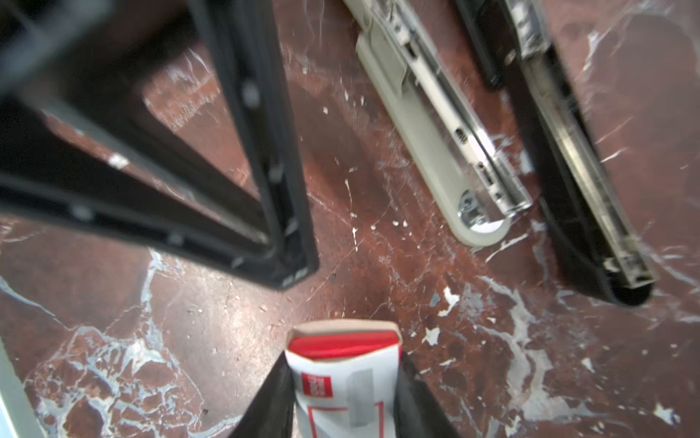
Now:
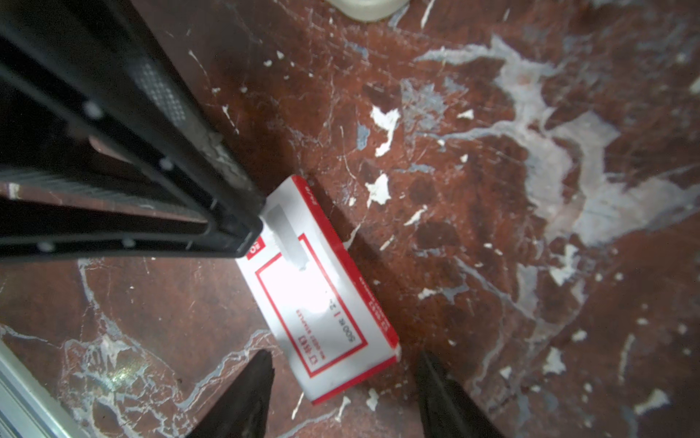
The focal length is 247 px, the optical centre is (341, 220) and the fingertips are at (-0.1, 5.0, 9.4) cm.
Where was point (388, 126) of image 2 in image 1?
[450, 302]
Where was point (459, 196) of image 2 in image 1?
[473, 362]
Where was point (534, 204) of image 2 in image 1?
[508, 385]
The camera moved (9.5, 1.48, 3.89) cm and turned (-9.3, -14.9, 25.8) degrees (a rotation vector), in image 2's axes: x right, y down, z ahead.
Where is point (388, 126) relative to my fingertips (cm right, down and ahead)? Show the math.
Match in image 1: (450, 302)
Lens distortion: small
With the camera's turn undone = (450, 302) rotated by (9.3, 14.9, -25.8) degrees = (554, 192)
Disparity in x = 554 - 388 = 166 px
Pixels from centre = 554 - 341 = 213 px
Depth = (focal length × move right - pixels from centre × move ahead) / disparity = (247 × 9.5 - 213 × 3.89) / 166 = (2346.5 - 828.57) / 166 = 1517.93 / 166 = 9.1 cm
Right of the camera ≈ 1.7 cm
Down from the camera ≈ -3.3 cm
From the fingertips = (right, down, depth) - fingertips = (1.7, -3.3, 9.1) - (-0.1, 5.0, 9.4) = (1.8, -8.3, -0.3) cm
If I closed now, would that point be between the fingertips? no
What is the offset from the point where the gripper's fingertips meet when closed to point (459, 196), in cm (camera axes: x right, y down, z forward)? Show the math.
Match in image 1: (473, 362)
Lens distortion: small
With the camera's turn undone = (473, 362) rotated by (9.3, 14.9, -25.8) degrees = (610, 243)
Disparity in x = 610 - 459 = 151 px
Pixels from centre = 610 - 341 = 269 px
Depth = (focal length × move right - pixels from centre × move ahead) / disparity = (247 × 9.5 - 269 × 3.89) / 151 = (2346.5 - 1046.41) / 151 = 1300.09 / 151 = 8.6 cm
Right of the camera = (x - centre x) × depth / focal length = (459 - 341) × 8.6 / 247 = 4.1 cm
Down from the camera = (y - centre y) × depth / focal length = (196 - 220) × 8.6 / 247 = -0.8 cm
From the fingertips = (right, down, depth) - fingertips = (4.1, -0.8, 8.6) - (-0.1, 5.0, 9.4) = (4.2, -5.8, -0.8) cm
If I closed now, would that point be between the fingertips? no
